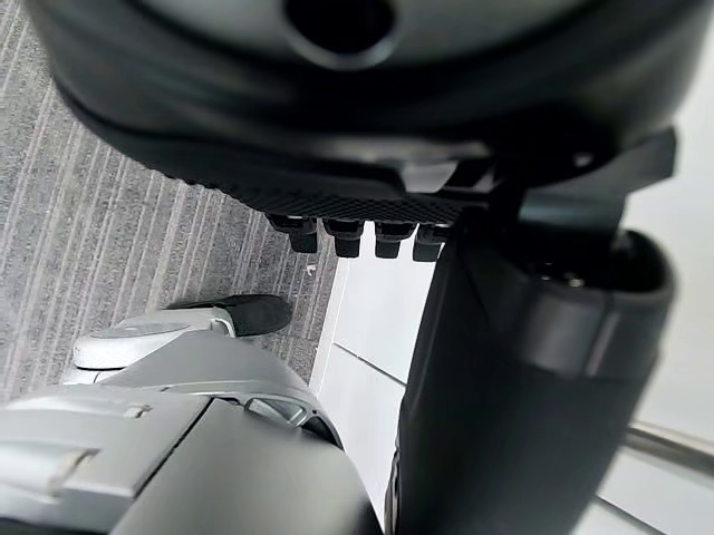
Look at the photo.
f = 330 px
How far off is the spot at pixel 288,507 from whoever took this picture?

About 0.063 m.

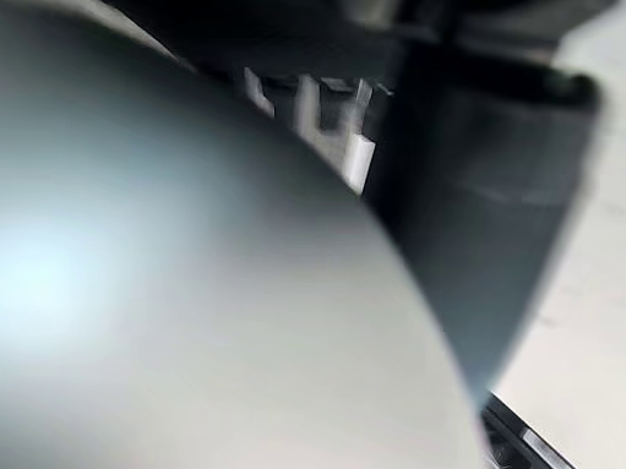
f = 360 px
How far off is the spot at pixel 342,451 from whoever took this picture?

About 0.063 m.

